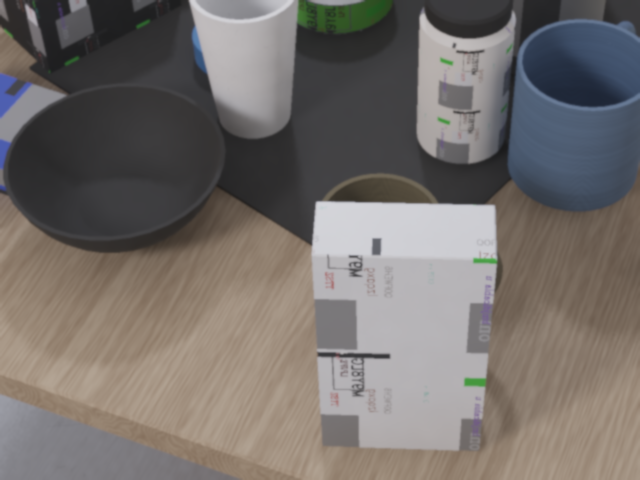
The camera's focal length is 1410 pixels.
In this image, the depth of the bowl at (115, 166) is roughly 960 mm.
In this image, the depth of the box at (403, 322) is roughly 722 mm.
In this image, the depth of the mug at (571, 137) is roughly 878 mm.
In this image, the depth of point (557, 254) is roughly 905 mm.
In this image, the depth of point (407, 16) is roughly 1065 mm.
In this image, the depth of point (307, 479) is roughly 800 mm.
Point (126, 136) has a depth from the camera of 962 mm.
Point (52, 350) appears at a camera distance of 866 mm.
